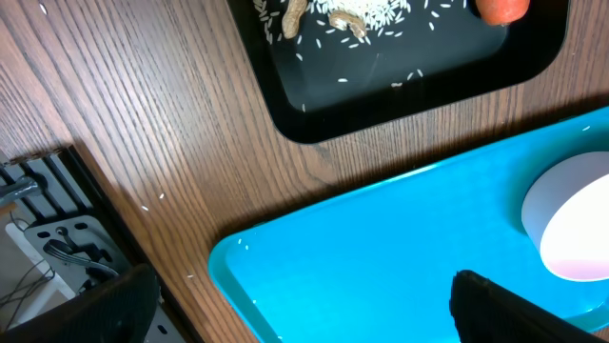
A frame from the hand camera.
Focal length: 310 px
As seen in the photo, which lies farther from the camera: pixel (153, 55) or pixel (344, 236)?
pixel (344, 236)
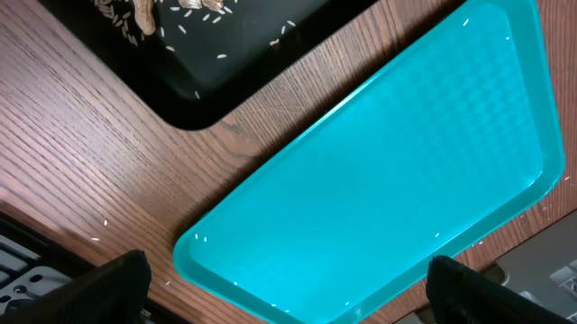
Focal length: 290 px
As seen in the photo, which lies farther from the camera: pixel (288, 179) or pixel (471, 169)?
pixel (471, 169)
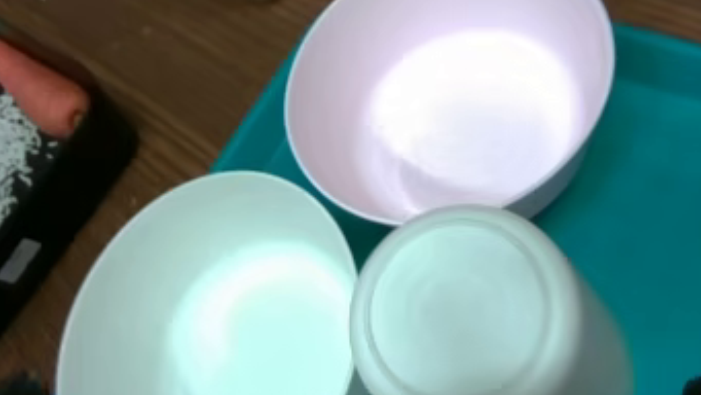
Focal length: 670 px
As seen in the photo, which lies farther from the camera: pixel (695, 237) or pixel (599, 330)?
pixel (695, 237)
